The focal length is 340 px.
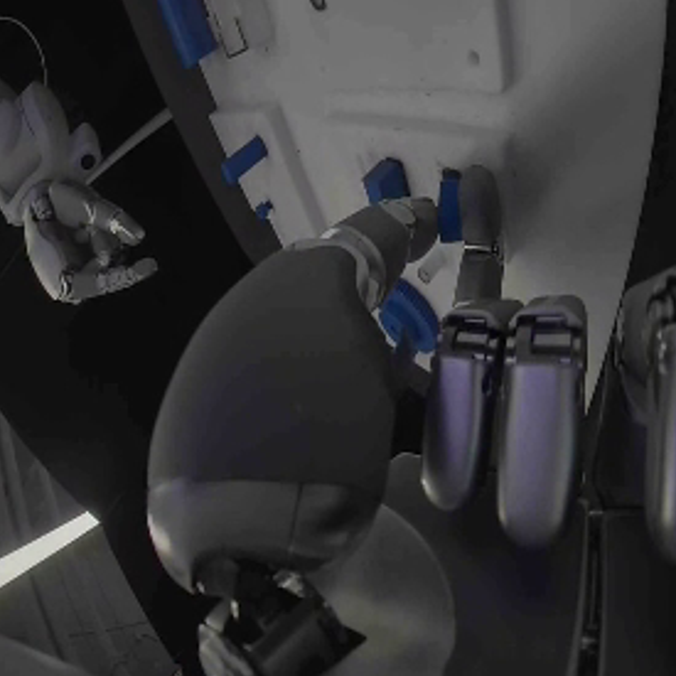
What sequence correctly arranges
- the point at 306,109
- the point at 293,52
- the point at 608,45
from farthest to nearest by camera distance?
the point at 306,109, the point at 293,52, the point at 608,45

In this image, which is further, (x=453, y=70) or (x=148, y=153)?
(x=148, y=153)

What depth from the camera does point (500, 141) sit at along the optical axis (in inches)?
4.02

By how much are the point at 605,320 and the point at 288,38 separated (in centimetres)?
21.4

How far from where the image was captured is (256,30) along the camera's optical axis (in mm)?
169

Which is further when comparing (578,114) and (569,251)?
(569,251)

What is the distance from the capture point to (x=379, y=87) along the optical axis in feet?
0.423

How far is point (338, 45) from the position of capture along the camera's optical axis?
0.132 meters

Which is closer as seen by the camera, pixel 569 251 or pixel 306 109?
pixel 569 251

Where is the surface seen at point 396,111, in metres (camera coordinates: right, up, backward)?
(0.025, 0.085, -0.141)

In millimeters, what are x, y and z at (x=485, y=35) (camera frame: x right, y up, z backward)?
(44, 76, -79)

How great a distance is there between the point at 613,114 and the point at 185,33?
0.960 feet

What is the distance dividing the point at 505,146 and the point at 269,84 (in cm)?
18.7

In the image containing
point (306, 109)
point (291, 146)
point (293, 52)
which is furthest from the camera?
point (291, 146)

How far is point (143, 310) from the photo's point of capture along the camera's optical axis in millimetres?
1412

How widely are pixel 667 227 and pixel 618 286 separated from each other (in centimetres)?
3.0

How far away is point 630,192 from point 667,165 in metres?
0.016

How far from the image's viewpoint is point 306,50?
0.538ft

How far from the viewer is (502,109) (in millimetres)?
100

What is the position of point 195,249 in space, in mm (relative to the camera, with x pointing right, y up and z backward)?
(-674, 306, -1493)

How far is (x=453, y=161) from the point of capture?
12.4 centimetres

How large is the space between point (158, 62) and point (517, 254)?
1.920 feet

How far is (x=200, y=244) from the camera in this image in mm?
1496
